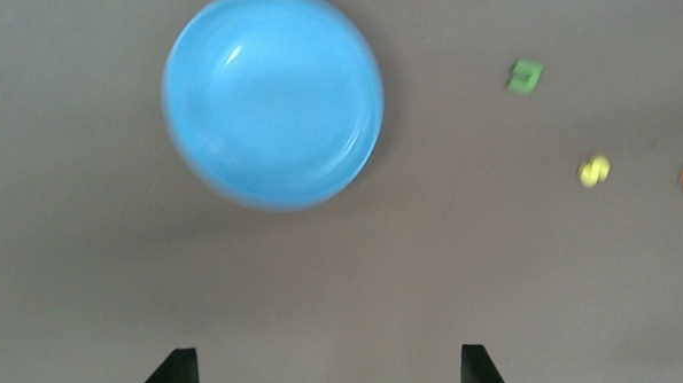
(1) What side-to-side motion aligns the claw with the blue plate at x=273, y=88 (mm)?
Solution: For the blue plate at x=273, y=88: 71 mm left.
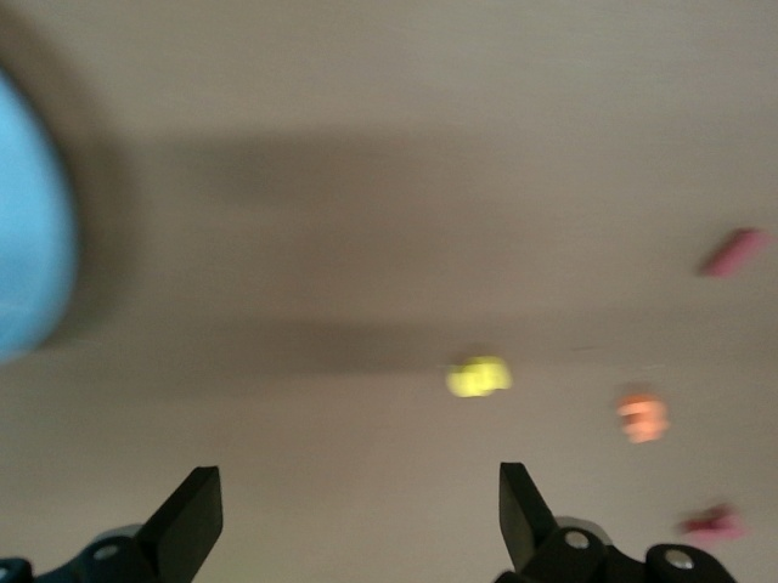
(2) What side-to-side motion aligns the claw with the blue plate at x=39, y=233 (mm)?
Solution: For the blue plate at x=39, y=233: 165 mm left.
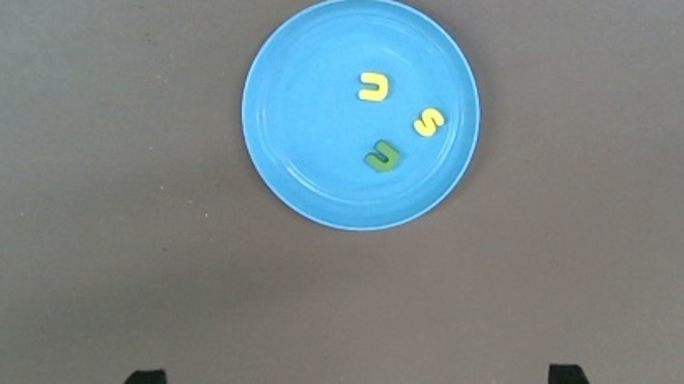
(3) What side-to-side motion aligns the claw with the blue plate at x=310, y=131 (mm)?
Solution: For the blue plate at x=310, y=131: 70 mm left.
